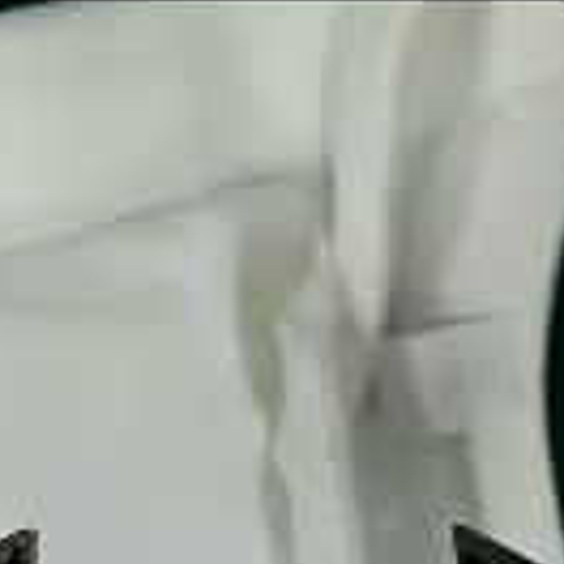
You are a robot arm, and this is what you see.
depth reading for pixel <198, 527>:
12.0 in
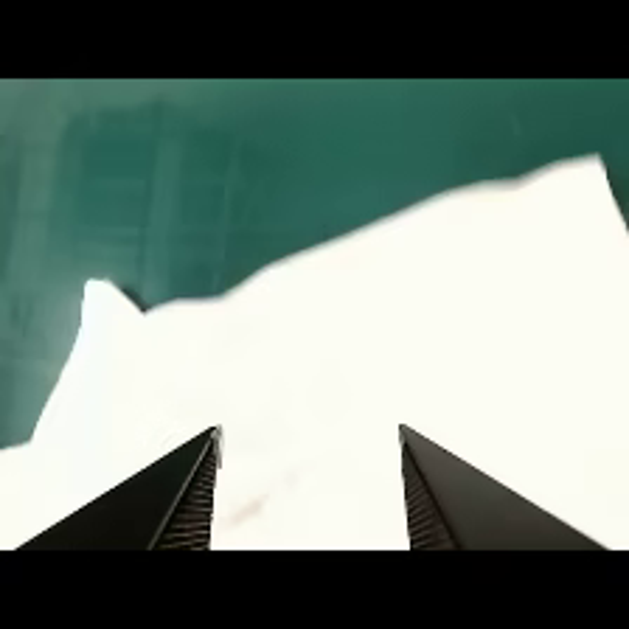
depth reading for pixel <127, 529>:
4.4 in
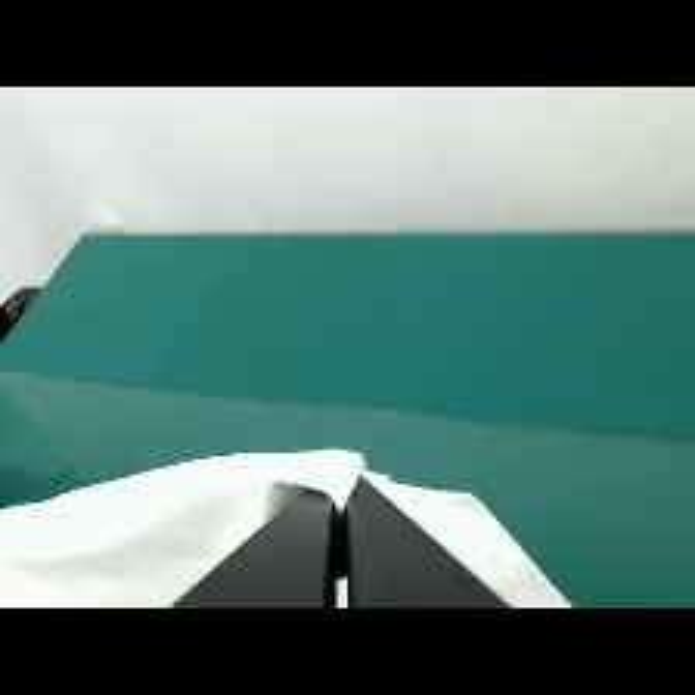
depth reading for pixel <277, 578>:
4.4 in
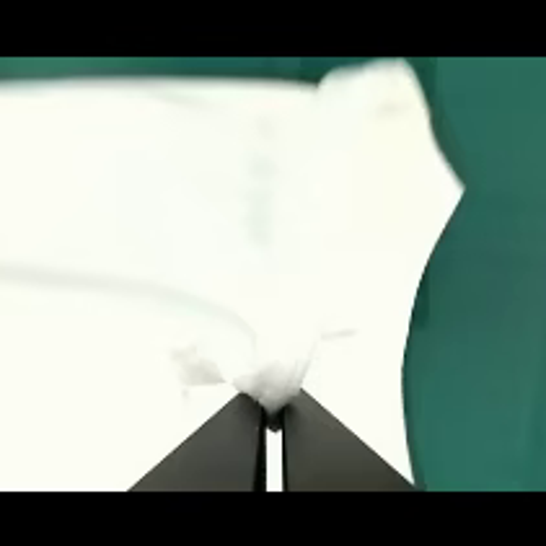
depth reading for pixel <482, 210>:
10.1 in
